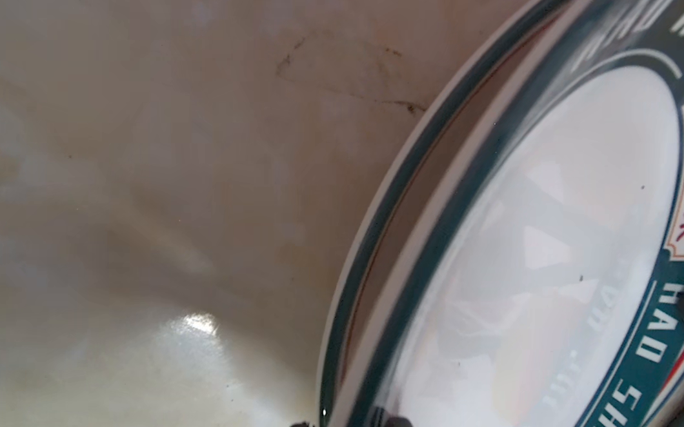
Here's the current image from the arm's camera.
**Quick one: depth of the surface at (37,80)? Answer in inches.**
3.0 in

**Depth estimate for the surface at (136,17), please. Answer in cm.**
7.9 cm

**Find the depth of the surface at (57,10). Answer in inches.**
2.9 in

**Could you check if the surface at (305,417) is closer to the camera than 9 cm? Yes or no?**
no

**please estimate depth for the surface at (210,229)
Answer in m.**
0.101 m

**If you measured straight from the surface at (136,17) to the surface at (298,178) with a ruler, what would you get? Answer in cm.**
4.6 cm

